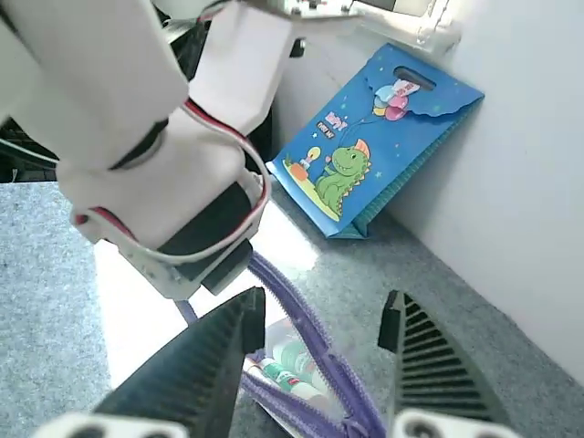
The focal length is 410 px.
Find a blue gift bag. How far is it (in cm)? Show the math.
Pixel: (374, 137)
Opposite edges: (306, 212), (431, 66)
Span in the image = √((431 − 306)² + (212 − 66)²) = 192 px
Actual span ≈ 24.6 cm
Depth = focal length × actual span ÷ span in the image = 410 × 24.6 ÷ 192 = 52.5 cm
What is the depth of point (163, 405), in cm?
8.0
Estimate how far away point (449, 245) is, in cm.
55.7
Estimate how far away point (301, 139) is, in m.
0.60
